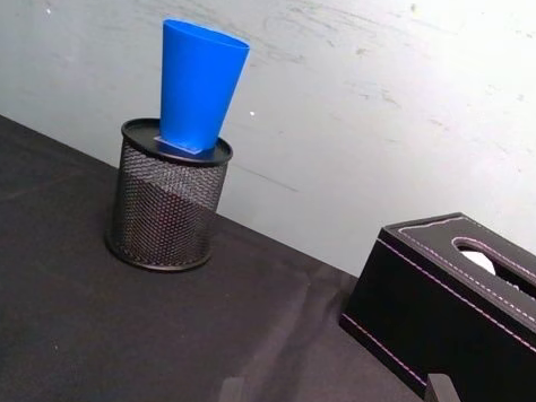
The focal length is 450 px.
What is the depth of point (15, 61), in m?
0.82
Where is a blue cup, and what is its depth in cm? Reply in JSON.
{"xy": [205, 60], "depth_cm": 30.4}
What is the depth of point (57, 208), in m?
0.39
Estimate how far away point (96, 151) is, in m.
0.83
